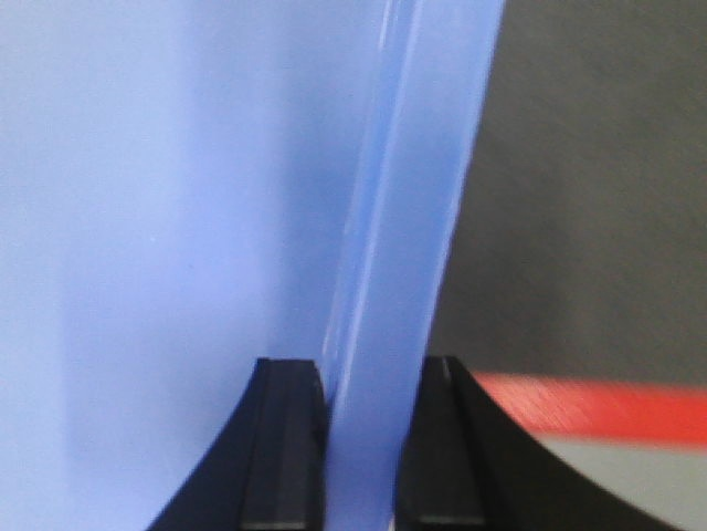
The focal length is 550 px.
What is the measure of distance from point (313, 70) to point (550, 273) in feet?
0.515

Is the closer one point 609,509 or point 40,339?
point 609,509

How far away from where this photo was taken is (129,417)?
163 mm

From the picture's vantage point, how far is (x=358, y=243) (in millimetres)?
100

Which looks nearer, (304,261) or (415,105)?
(415,105)

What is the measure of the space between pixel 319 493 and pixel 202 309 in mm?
87

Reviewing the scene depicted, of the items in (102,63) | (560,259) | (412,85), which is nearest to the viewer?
(412,85)

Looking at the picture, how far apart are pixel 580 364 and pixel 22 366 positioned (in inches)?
8.72

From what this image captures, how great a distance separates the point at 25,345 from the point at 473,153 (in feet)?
0.486

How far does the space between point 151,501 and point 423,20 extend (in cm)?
15.6

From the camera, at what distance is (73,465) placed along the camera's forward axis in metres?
0.164

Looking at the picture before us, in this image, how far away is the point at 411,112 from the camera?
0.089 m

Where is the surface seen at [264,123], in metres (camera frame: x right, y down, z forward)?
(-0.024, -0.034, 0.149)

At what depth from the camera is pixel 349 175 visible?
152 millimetres

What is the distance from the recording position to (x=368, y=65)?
146 millimetres

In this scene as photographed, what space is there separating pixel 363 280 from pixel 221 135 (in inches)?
2.94

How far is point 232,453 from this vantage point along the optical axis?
80 mm

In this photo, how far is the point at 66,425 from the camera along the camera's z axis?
6.36 inches

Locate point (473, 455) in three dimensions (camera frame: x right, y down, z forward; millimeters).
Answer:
(18, 30, 81)

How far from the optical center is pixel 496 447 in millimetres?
78

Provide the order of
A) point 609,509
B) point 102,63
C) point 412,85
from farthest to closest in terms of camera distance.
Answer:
point 102,63
point 412,85
point 609,509

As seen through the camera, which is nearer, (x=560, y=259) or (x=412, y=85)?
(x=412, y=85)

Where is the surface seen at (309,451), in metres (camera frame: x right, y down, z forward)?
(-0.006, 0.030, 0.081)
